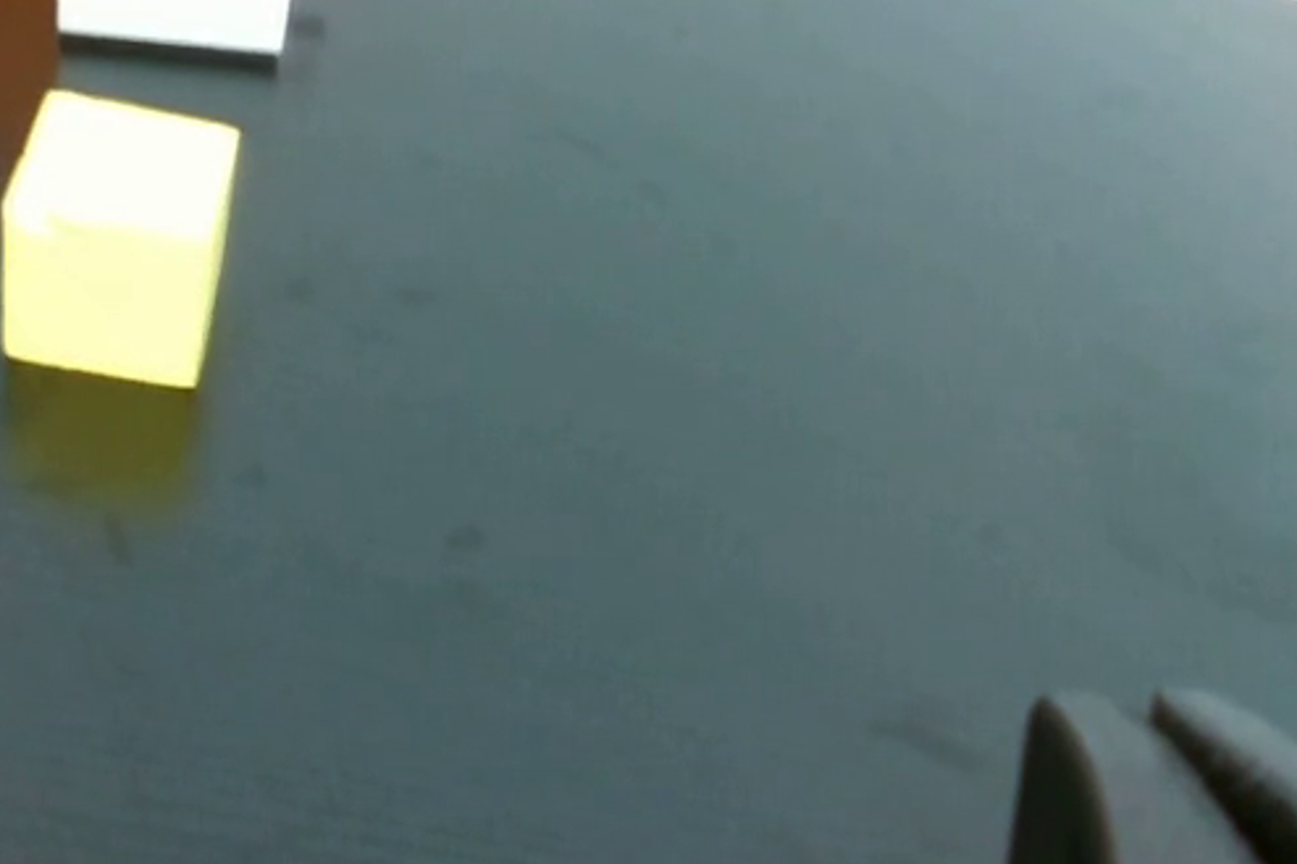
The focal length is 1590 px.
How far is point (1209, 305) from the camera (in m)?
0.40
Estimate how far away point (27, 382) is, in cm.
28.5
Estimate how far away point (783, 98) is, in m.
0.42
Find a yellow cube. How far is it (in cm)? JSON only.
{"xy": [116, 208], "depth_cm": 27.1}
